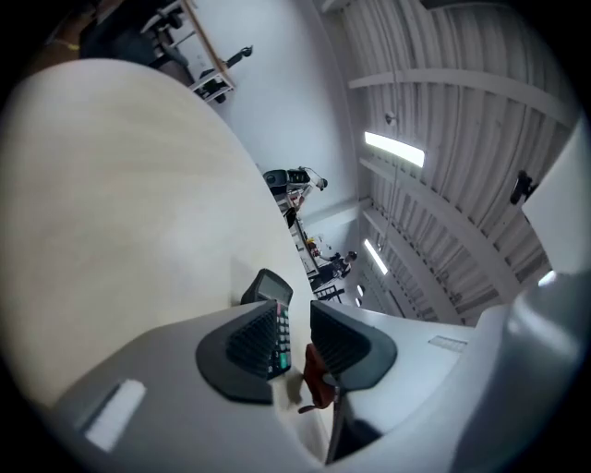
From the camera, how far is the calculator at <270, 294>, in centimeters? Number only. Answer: 20.0
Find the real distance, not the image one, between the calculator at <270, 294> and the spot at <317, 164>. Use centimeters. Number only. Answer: 338.3
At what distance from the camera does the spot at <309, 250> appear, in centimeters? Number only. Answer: 222.1
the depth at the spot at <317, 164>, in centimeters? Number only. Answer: 306.1
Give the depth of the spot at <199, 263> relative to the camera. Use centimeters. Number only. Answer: 13.7
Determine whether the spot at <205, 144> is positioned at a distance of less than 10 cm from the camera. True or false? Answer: False.
